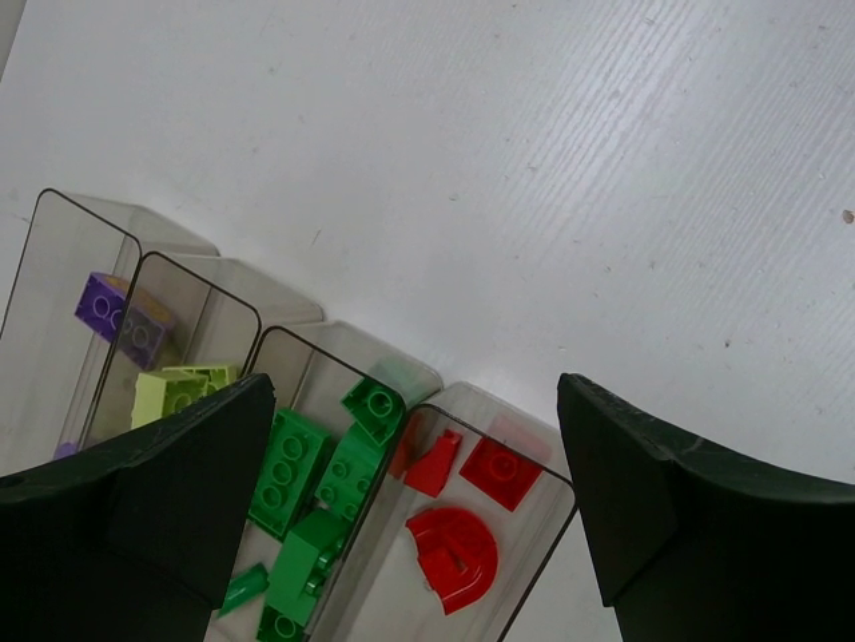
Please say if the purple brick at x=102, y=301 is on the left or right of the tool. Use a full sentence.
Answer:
In this image, the purple brick at x=102, y=301 sits on the gripper's left.
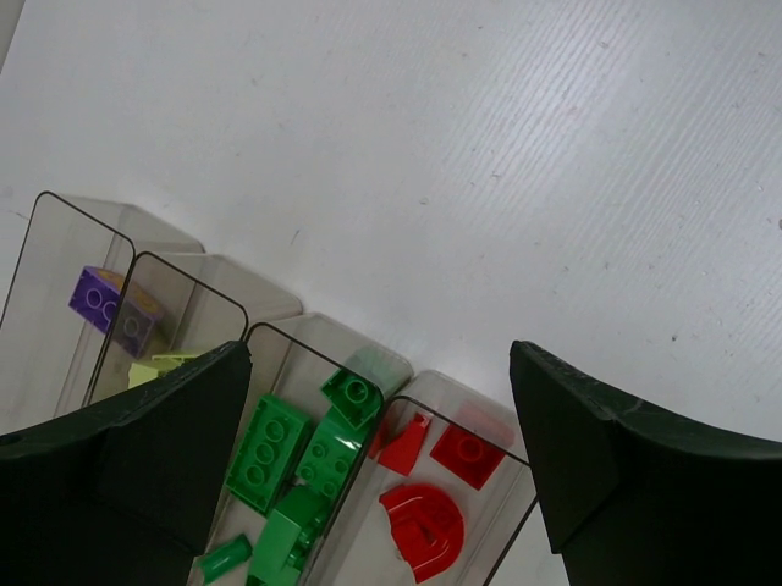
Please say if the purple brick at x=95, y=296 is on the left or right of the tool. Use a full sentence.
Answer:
In this image, the purple brick at x=95, y=296 sits on the gripper's left.
